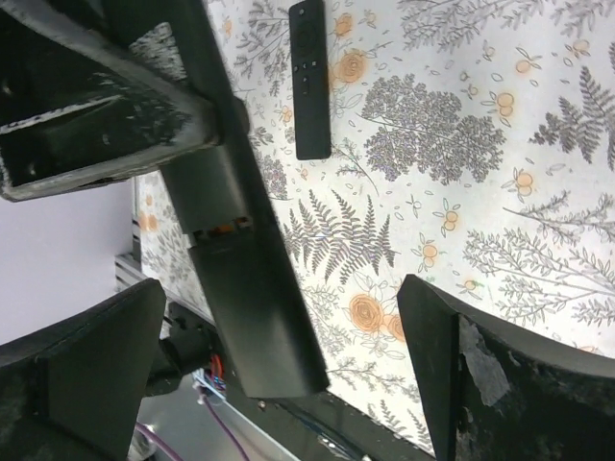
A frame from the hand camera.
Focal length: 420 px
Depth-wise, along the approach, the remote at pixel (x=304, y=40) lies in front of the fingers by 32.4 cm.
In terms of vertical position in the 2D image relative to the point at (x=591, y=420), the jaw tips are further up.
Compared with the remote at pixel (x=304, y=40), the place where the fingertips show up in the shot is lower.
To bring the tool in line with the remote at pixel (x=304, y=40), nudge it right.
